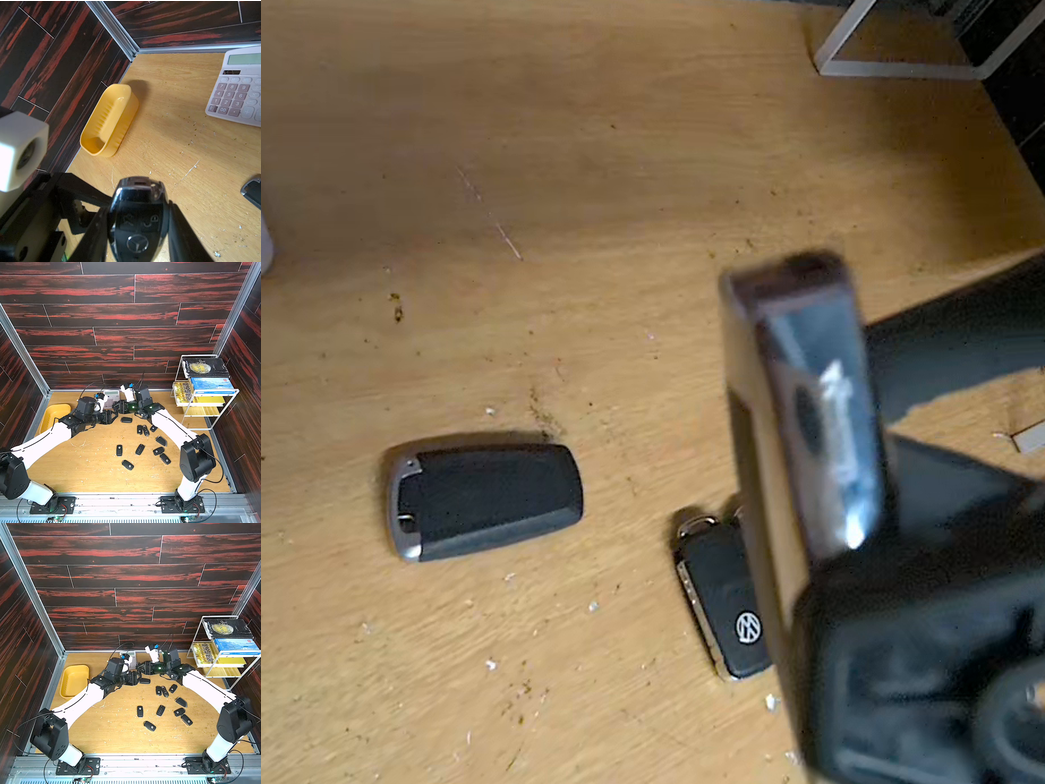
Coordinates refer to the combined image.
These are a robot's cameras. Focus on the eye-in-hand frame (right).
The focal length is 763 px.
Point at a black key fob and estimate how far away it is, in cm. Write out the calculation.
Pixel: (483, 499)
Edge pixels: (384, 507), (580, 478)
Span in pixels = sqrt((580 - 384)**2 + (507 - 478)**2) = 198 px
Real span ~ 7.6 cm
Distance from the camera = focal length * real span / span in pixels = 763 * 7.6 / 198 = 29.3 cm
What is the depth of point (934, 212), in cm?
55.3
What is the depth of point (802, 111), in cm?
51.9
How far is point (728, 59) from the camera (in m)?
0.501
